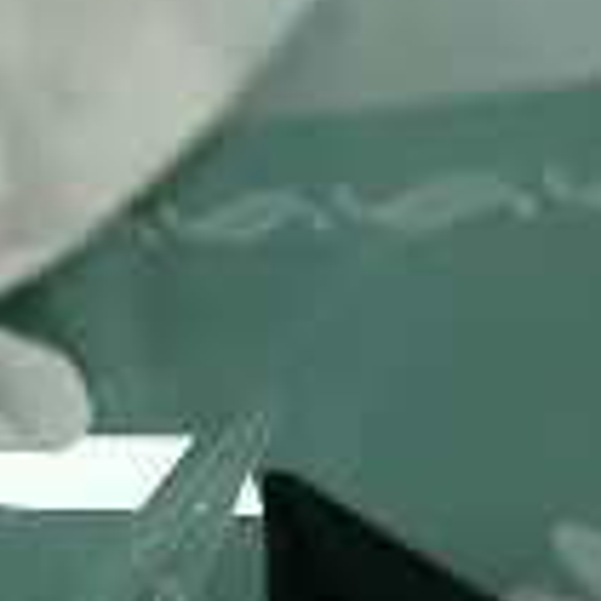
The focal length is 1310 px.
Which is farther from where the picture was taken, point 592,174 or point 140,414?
point 140,414

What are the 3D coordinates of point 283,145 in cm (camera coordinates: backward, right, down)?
(-23.1, -0.3, -2.7)

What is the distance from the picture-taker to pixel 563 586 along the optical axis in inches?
10.13

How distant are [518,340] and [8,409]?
0.388ft

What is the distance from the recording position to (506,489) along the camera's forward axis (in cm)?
25.1

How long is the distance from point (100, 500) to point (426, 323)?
0.315ft

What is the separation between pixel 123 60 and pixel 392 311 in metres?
0.07

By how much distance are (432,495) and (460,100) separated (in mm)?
81

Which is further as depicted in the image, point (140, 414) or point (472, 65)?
point (140, 414)

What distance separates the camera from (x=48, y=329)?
0.27 metres

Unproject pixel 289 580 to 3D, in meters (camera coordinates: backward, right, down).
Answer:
(-0.182, -0.002, 0.038)

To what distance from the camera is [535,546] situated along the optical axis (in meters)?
0.26

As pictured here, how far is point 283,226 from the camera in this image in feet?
0.79

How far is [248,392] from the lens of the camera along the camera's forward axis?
0.26 meters

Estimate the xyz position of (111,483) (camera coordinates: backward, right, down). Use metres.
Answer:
(-0.290, -0.042, 0.041)

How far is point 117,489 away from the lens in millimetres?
290

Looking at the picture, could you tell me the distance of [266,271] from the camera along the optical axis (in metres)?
0.25

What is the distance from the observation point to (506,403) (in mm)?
242

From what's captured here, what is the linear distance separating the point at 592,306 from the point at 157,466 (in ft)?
0.34
